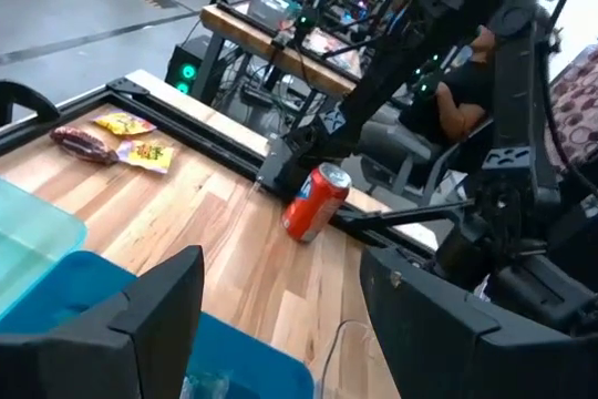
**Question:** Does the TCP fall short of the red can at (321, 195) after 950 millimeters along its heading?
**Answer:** no

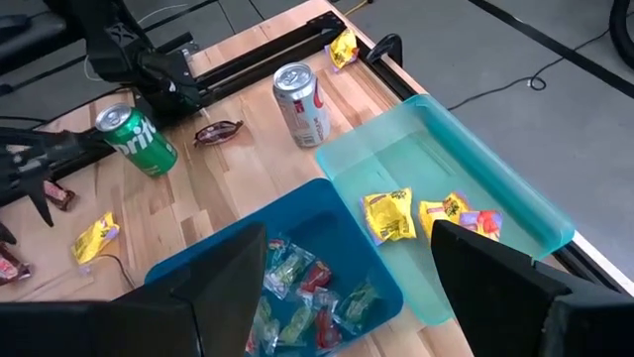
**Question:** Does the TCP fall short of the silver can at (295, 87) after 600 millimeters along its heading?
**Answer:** no

